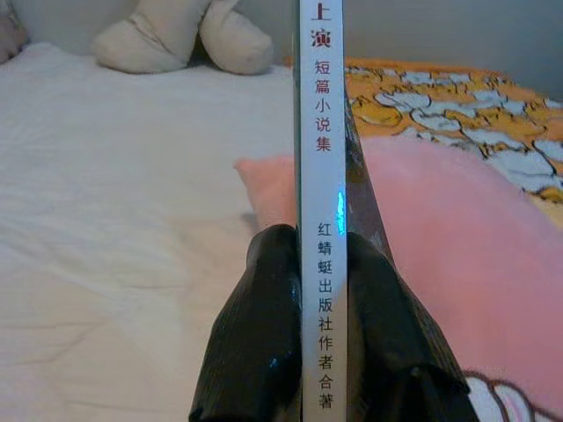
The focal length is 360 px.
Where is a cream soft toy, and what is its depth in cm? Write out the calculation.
Pixel: (153, 41)
Endpoints: (97, 37), (269, 37)
Span in the image = 269 - 97 = 172 px
True span ≈ 44.8 cm
Distance from the camera = focal length * true span / span in the image = 360 * 44.8 / 172 = 93.8 cm
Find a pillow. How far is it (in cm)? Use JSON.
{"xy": [478, 252], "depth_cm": 21.3}
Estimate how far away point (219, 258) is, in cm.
38.5
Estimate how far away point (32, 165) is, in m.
0.509
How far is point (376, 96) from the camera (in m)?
0.907
